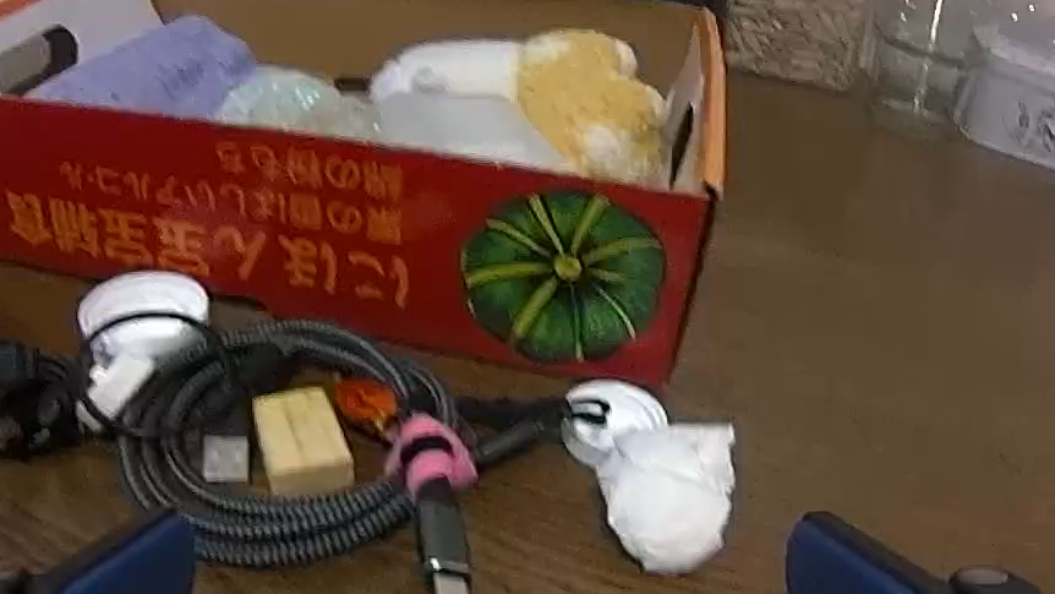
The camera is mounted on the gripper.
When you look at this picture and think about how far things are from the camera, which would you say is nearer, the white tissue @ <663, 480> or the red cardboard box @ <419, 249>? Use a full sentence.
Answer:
Of the white tissue @ <663, 480> and the red cardboard box @ <419, 249>, nearest the camera position is the white tissue.
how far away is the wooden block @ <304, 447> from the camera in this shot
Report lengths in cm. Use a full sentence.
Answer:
The distance from the camera to the wooden block @ <304, 447> is 23.1 centimeters.
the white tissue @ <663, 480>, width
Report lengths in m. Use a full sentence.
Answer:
A grasp on the white tissue @ <663, 480> requires a jaw opening of about 0.032 meters.
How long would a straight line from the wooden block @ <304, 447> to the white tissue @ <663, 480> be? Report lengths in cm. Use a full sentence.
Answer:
The 3D distance between the wooden block @ <304, 447> and the white tissue @ <663, 480> comes to 9.2 centimeters.
